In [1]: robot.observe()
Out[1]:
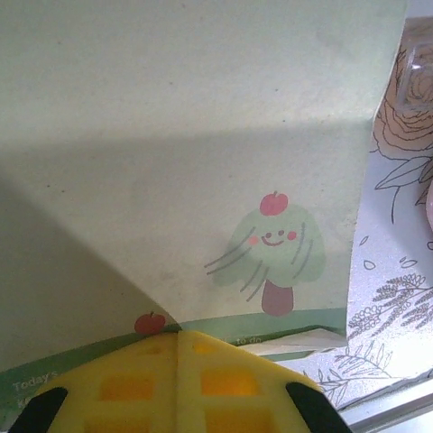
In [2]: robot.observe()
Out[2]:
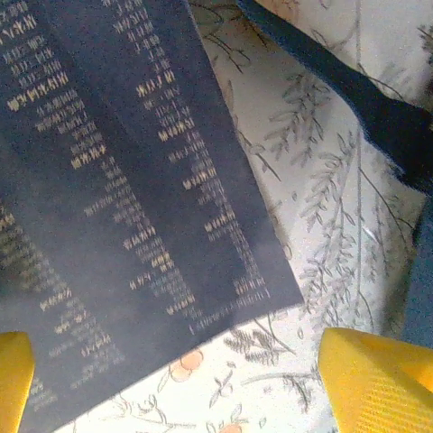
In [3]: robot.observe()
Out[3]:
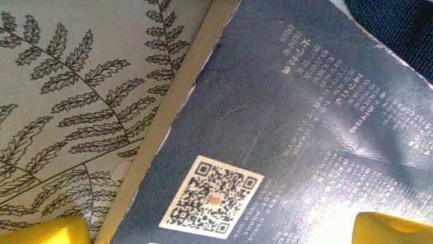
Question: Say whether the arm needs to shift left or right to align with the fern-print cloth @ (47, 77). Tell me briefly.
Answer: Confirmed: left.

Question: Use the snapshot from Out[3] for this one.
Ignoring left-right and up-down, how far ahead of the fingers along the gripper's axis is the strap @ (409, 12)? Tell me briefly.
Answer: About 4.4 centimeters, forward only.

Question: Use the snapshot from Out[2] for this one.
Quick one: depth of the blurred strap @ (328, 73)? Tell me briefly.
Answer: I'd estimate 12.1 centimeters.

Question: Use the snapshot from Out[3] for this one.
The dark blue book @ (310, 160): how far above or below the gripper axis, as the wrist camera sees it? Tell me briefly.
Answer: Moving 1.3 centimeters up aligns it.

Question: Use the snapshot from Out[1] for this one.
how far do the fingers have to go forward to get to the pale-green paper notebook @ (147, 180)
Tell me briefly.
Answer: About 0.7 centimeters.

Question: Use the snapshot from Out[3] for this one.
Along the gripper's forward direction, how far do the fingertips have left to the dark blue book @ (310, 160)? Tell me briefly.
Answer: 1.6 centimeters.

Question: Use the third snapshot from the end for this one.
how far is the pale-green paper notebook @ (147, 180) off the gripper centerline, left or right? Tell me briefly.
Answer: Something like 0.7 centimeters left.

